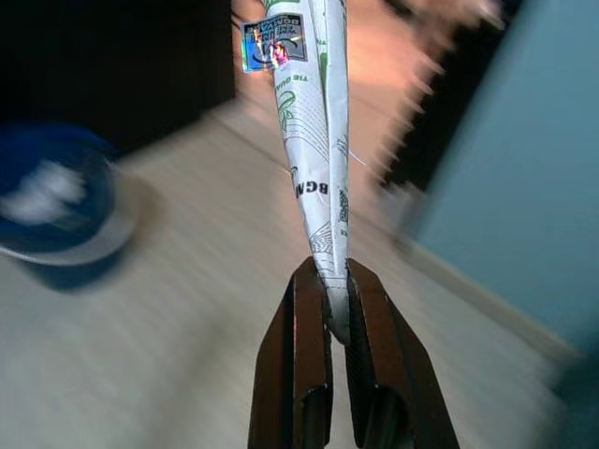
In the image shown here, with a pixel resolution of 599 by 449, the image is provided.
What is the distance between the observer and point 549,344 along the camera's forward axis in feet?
2.884

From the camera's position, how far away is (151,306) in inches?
36.13

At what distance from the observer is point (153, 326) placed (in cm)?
88.6

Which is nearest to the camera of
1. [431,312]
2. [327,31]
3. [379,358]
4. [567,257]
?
[379,358]

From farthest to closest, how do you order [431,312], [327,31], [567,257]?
[431,312], [567,257], [327,31]

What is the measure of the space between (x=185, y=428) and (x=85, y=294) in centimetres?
40.7

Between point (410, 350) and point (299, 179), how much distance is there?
0.169ft

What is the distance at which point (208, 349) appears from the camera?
0.863 metres

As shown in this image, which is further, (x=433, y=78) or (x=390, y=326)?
(x=433, y=78)

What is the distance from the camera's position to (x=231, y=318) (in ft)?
2.992

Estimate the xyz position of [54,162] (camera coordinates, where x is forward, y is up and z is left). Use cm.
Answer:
(92.6, 13.8, 59.9)

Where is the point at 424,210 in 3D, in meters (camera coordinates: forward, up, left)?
(0.937, 0.022, -0.307)

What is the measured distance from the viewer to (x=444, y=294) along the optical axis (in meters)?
1.012

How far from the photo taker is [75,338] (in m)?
0.858

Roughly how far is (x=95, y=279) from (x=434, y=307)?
85.5cm

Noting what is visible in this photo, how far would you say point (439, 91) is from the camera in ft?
2.831

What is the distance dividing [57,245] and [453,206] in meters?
0.866

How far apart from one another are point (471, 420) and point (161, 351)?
69.6 cm

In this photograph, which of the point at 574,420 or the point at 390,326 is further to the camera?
the point at 574,420

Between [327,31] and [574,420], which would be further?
[574,420]

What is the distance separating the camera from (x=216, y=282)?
0.973m

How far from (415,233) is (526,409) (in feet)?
1.516

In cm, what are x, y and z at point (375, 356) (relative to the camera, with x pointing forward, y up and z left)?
(6.9, -2.5, -1.4)
